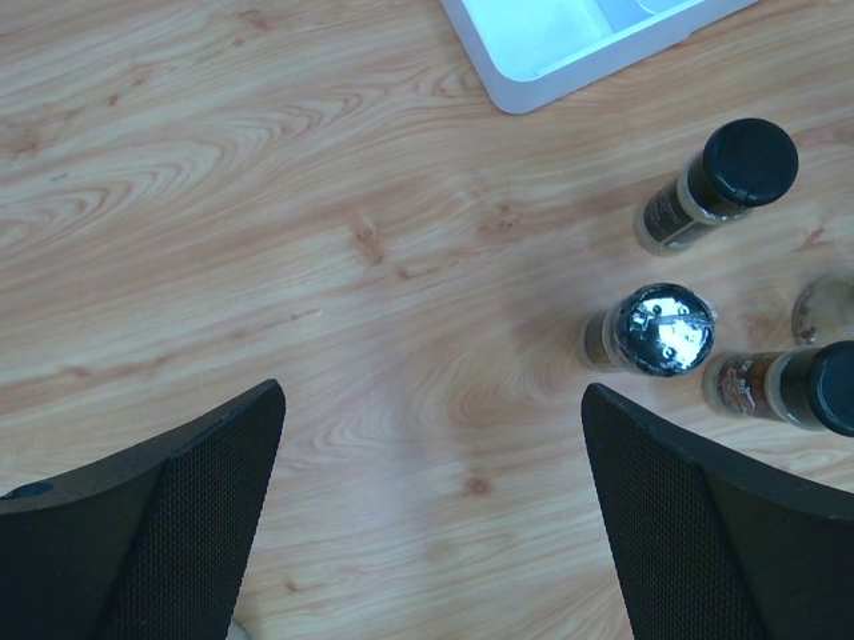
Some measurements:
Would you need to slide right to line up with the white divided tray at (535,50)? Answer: yes
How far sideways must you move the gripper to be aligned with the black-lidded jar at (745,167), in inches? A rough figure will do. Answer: I'd say 5 in right.
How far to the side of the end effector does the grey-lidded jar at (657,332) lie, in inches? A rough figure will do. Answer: Roughly 4 in right for the grey-lidded jar at (657,332).
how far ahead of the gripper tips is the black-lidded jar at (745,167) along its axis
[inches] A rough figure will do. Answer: Something like 5 in.
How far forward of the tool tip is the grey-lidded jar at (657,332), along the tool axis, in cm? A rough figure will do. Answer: Looks like 6 cm.
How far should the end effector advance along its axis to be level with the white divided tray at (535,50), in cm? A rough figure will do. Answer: Roughly 28 cm.
